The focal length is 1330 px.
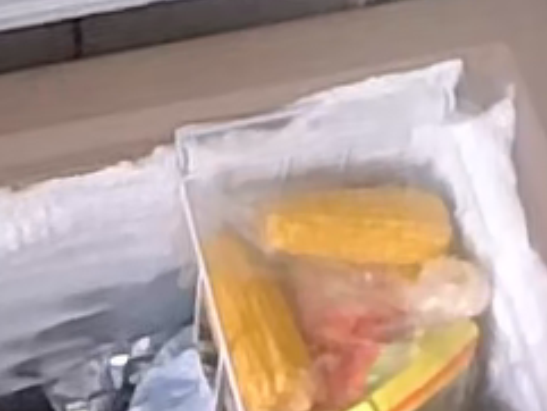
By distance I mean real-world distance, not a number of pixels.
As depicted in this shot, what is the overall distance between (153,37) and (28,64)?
0.087m

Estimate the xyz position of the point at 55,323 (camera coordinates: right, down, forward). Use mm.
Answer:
(-168, 91, 1011)

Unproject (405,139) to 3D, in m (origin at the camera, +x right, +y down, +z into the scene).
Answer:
(0.083, -0.041, 0.856)

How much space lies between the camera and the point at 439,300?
2.668 ft

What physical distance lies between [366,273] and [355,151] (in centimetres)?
7.8

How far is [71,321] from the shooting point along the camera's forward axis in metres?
1.021

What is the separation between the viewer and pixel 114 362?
1095 mm

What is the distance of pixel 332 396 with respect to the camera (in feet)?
2.678

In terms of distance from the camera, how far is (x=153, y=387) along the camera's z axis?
3.489ft

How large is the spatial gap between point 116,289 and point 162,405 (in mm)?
118

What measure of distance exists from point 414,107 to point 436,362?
0.158 m

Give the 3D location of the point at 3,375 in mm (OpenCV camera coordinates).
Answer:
(-221, 139, 1067)

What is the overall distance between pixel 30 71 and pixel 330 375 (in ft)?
0.974

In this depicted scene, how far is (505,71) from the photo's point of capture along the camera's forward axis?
843 mm

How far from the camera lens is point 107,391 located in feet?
3.613

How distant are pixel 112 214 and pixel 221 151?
77 millimetres

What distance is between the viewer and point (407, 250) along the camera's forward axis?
84.2 centimetres

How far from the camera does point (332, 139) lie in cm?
84.0
